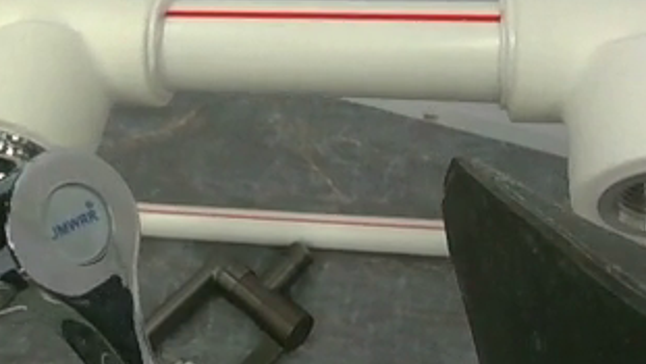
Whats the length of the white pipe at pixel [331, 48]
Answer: 8.1 cm
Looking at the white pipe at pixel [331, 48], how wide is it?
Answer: 2.3 cm
